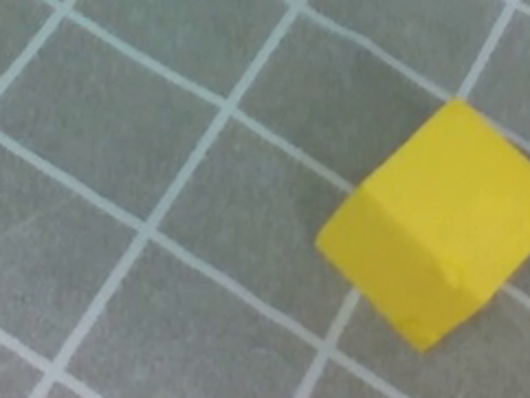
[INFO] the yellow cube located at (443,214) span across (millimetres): 48
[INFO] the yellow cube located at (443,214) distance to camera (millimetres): 281
